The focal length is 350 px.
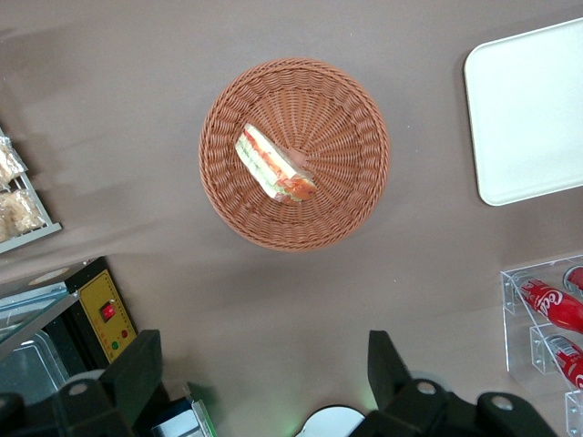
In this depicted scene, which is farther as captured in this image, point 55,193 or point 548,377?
point 548,377

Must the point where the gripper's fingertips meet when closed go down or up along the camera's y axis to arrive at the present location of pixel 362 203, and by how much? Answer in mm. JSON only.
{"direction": "up", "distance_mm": 84}

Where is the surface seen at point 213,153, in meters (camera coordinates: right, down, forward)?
(-0.126, -0.110, 0.556)

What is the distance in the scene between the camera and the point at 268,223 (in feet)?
1.969

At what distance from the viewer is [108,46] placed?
1.808ft

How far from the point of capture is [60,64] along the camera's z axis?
0.556m

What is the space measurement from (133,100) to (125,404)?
1.843 feet

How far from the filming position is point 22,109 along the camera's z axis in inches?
22.51

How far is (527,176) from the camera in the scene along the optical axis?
602 mm

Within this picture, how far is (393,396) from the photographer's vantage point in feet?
0.360

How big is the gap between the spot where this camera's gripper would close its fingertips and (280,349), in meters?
0.553

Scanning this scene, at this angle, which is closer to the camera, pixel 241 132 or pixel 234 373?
pixel 241 132

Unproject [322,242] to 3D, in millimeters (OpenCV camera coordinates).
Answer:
(47, 32, 579)

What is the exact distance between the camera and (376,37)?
55.2 cm

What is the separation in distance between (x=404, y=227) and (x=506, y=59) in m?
0.310

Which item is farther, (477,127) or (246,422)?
(246,422)

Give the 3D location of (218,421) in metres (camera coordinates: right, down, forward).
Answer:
(-0.156, 0.408, 0.721)

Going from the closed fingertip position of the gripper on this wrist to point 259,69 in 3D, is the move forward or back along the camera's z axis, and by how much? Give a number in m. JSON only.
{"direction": "forward", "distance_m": 0.350}

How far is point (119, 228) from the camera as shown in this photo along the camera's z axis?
24.48 inches

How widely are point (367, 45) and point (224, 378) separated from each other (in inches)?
25.84

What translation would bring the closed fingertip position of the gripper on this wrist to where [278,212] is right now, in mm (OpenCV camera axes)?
(-15, -71, 443)

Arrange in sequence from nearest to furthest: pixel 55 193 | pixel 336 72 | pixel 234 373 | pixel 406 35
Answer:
pixel 336 72
pixel 406 35
pixel 55 193
pixel 234 373

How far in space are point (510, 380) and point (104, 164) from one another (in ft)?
2.854

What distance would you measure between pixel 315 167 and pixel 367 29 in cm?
22.9

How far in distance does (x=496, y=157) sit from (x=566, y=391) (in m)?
0.506

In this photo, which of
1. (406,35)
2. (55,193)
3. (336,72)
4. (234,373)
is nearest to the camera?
(336,72)

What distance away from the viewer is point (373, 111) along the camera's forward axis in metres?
0.524
